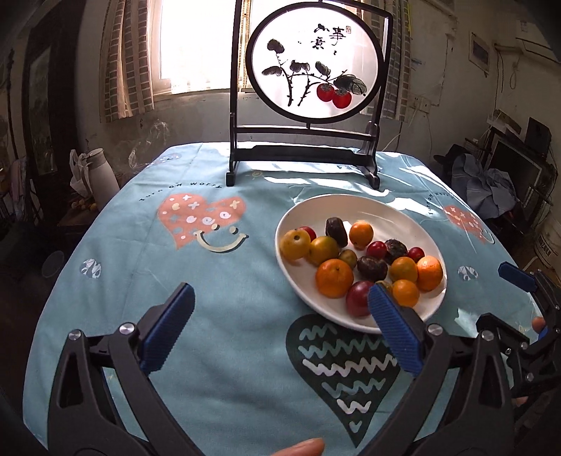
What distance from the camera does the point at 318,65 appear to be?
369 mm

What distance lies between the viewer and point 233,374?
167 mm

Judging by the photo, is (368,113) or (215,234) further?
(368,113)

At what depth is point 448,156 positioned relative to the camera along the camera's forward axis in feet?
3.109

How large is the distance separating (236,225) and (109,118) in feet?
3.229

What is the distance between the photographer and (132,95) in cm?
73.6

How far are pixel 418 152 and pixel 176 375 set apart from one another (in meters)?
1.475

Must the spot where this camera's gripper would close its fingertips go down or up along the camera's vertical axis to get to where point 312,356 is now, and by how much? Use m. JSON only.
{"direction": "down", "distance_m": 0.103}

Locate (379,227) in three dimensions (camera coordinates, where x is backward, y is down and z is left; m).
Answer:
(-0.350, 0.009, -0.174)

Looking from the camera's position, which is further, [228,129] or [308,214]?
[228,129]

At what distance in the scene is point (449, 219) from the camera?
378 millimetres

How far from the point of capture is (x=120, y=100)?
2.141ft

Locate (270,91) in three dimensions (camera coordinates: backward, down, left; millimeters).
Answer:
(-420, -294, 23)

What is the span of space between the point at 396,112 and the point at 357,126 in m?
0.251

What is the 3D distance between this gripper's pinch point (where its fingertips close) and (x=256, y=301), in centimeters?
12.4

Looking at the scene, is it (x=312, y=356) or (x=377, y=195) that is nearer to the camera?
(x=312, y=356)

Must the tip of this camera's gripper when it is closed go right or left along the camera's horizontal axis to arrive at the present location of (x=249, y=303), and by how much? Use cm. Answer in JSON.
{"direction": "left", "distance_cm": 3.6}

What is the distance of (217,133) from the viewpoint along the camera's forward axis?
101.9 centimetres

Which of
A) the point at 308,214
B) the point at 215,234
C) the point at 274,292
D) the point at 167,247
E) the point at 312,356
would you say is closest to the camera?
the point at 312,356

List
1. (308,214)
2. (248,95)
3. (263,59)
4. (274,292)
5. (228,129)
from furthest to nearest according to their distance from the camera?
1. (228,129)
2. (248,95)
3. (263,59)
4. (308,214)
5. (274,292)

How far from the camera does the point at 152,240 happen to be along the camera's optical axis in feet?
0.934

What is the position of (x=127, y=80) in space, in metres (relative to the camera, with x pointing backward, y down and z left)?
(-0.675, -0.690, 0.747)

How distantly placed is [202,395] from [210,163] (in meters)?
0.501

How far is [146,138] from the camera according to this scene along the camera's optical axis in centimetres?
87.4

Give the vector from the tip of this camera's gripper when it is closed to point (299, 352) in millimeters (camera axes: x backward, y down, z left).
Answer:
(-63, 99, -20)

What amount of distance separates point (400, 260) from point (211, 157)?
520 mm

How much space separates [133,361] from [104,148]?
1.467m
